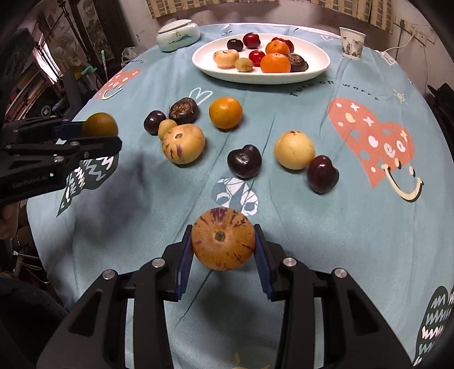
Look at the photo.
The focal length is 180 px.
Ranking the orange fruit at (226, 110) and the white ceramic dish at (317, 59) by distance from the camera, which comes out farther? I think the white ceramic dish.
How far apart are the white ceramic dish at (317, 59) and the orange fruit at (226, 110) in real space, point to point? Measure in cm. About 23.8 centimeters.
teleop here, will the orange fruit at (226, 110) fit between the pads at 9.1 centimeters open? Yes.
